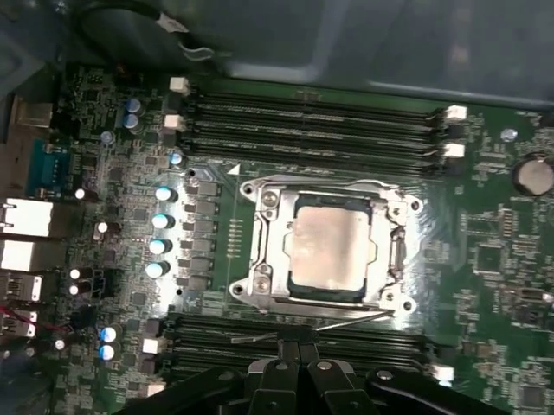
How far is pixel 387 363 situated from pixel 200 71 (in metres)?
0.196

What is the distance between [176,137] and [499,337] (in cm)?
21.2

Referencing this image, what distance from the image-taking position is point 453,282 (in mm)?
195

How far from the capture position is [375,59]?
169mm

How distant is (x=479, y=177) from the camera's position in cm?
19.9

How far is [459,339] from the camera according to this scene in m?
0.193

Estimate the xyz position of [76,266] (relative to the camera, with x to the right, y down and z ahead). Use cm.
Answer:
(-11.3, 3.1, 19.1)

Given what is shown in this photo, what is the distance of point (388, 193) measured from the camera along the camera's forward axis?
195 mm

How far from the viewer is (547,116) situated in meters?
0.202

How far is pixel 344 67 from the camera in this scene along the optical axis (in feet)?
0.587

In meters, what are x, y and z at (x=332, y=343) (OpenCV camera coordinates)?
(0.031, 0.073, 0.189)

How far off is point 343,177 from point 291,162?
1.21 inches

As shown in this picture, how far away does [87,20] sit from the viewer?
14.8 centimetres

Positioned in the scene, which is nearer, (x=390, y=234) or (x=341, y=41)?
(x=341, y=41)

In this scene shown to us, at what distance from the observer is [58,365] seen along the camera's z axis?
0.616 ft

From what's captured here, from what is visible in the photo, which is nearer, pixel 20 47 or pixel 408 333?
pixel 20 47

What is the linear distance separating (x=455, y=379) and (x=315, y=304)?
0.298 ft

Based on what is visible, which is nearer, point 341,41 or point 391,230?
point 341,41

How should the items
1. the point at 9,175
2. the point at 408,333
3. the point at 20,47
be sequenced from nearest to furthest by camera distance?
the point at 20,47 < the point at 9,175 < the point at 408,333

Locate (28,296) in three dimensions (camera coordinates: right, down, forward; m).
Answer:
(-0.128, 0.044, 0.174)

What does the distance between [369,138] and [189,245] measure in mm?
119

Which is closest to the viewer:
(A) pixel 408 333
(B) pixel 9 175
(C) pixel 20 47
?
(C) pixel 20 47

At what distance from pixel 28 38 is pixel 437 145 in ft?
0.660
